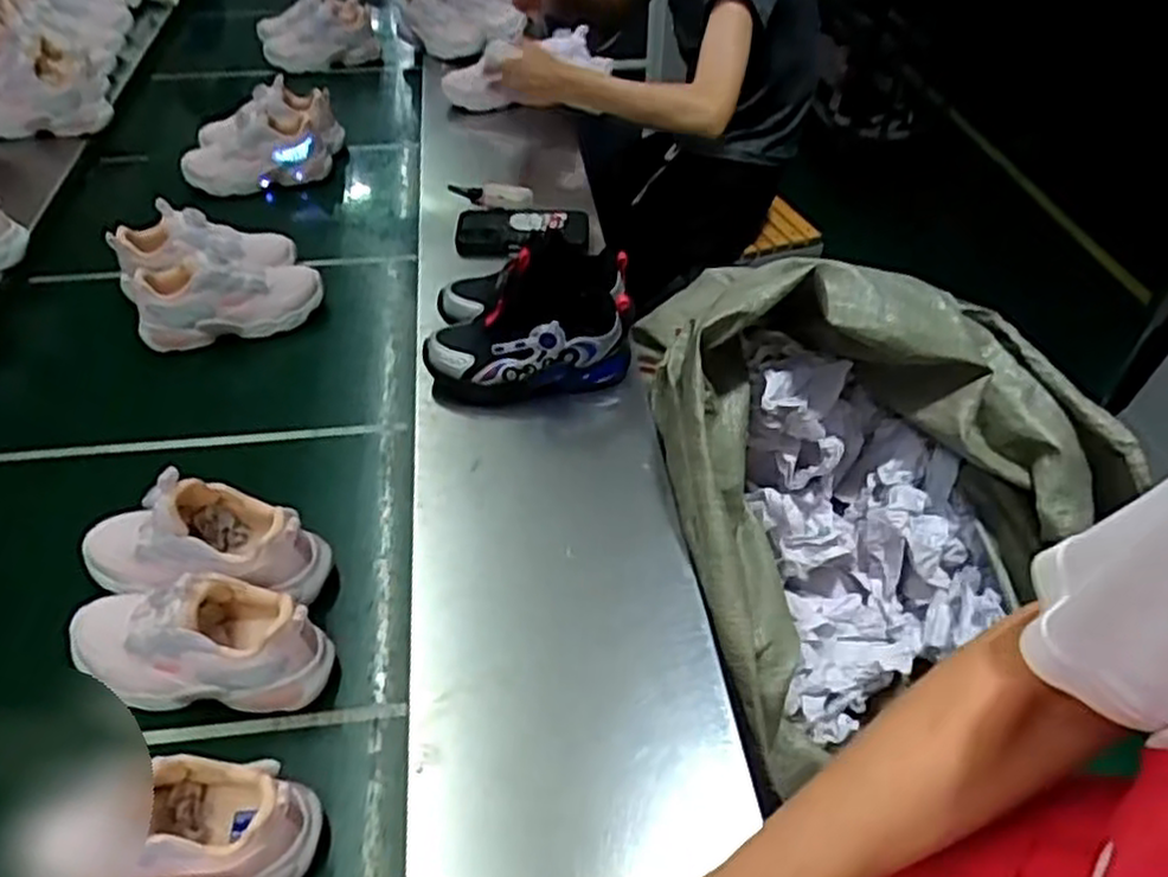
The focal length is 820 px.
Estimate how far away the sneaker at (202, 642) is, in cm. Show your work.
Opposite edges: (68, 639), (334, 644)
Physical span across the line of sight ≈ 20.3 cm
Apparent span = sqrt((334 - 68)^2 + (644 - 639)^2) = 266 px
Depth = focal length * physical span / apparent span = 820 * 20.3 / 266 = 62.6 cm
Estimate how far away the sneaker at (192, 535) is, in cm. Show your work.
Opposite edges: (81, 541), (332, 555)
Physical span across the line of sight ≈ 20.9 cm
Apparent span = sqrt((332 - 81)^2 + (555 - 541)^2) = 251 px
Depth = focal length * physical span / apparent span = 820 * 20.9 / 251 = 68.3 cm
